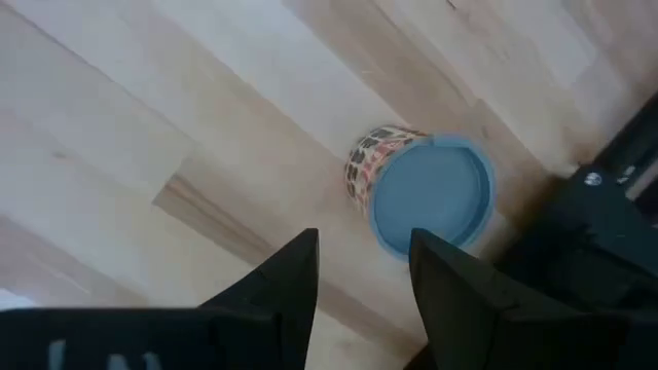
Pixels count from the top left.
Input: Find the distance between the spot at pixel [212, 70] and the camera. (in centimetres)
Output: Approximately 19.5 centimetres
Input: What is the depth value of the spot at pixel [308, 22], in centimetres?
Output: Approximately 19.4 centimetres
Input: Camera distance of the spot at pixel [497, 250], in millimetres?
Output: Approximately 239 millimetres
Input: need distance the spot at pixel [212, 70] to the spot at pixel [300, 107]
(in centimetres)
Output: Approximately 5.5 centimetres
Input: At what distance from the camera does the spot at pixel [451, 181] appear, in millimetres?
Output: Approximately 169 millimetres
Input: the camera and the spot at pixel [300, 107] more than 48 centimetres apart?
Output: Nope
